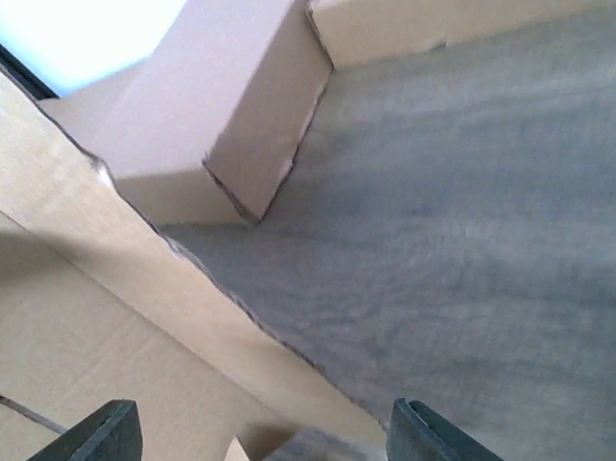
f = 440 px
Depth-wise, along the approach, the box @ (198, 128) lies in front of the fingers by 238 millimeters.
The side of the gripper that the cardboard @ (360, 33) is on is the right.
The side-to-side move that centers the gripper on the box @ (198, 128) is 45 millimeters left.
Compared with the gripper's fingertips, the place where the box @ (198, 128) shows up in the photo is higher.
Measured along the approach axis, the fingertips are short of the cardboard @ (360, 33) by 289 millimeters.
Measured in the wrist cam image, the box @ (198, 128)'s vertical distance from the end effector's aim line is 32 millimeters up.
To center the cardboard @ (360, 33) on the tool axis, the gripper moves 70 millimeters right and 93 millimeters up.
